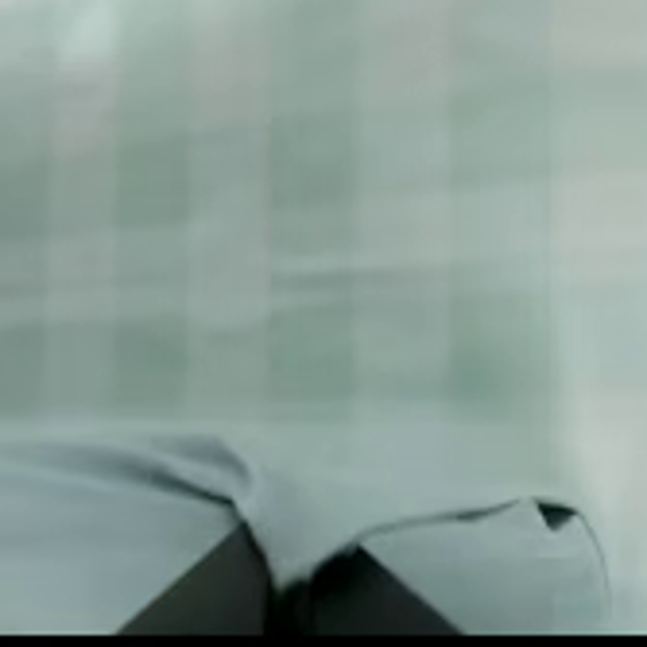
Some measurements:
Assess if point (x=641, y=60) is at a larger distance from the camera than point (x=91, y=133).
no
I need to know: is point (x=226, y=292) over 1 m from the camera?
no
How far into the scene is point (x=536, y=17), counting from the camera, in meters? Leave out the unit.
0.358
